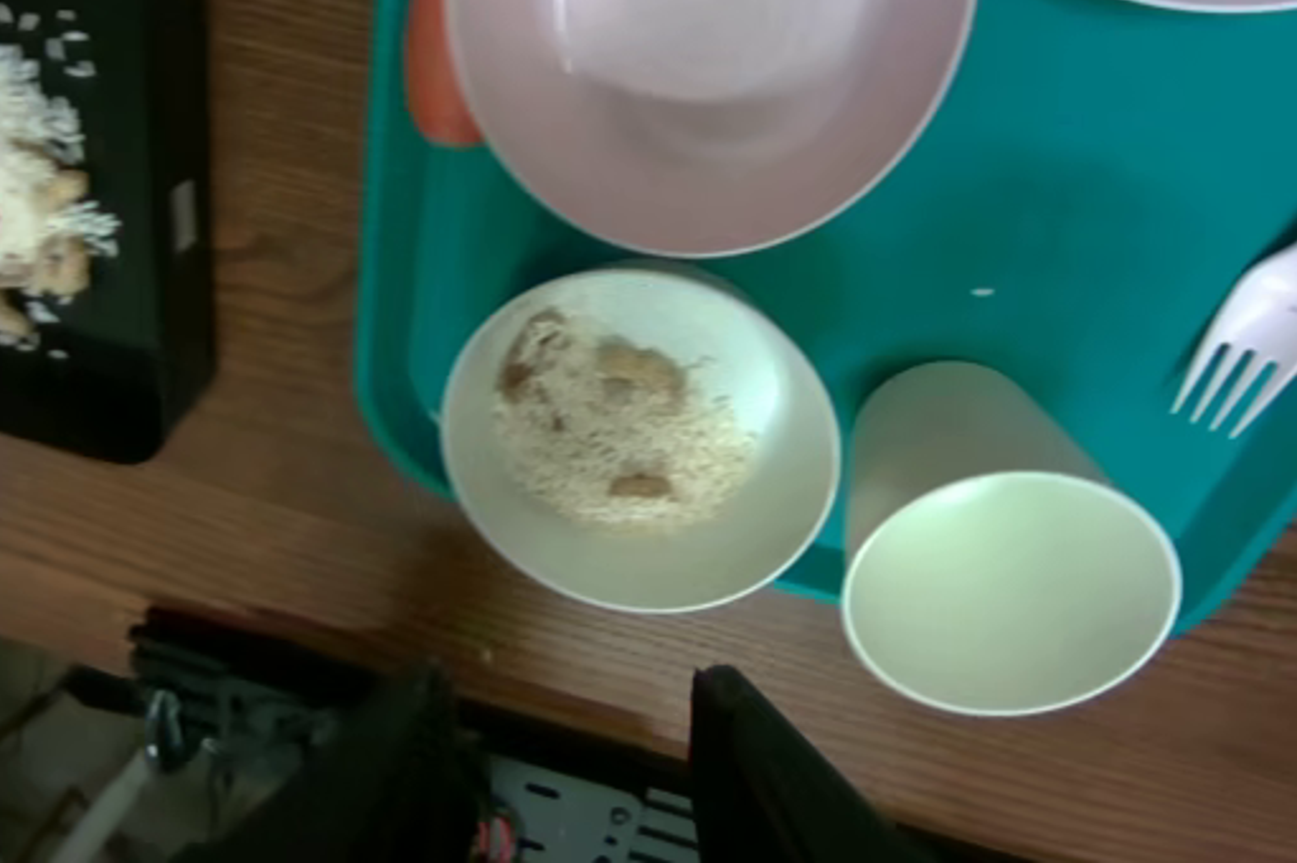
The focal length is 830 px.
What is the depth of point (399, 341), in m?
0.293
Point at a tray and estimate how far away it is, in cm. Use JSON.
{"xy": [1143, 140], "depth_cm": 22.2}
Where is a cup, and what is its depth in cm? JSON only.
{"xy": [1013, 567], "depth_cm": 24.3}
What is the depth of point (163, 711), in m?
0.391
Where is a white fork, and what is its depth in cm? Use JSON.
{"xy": [1285, 308], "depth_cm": 22.8}
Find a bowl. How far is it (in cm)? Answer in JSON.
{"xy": [681, 569], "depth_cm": 27.8}
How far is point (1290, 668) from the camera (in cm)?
29.4
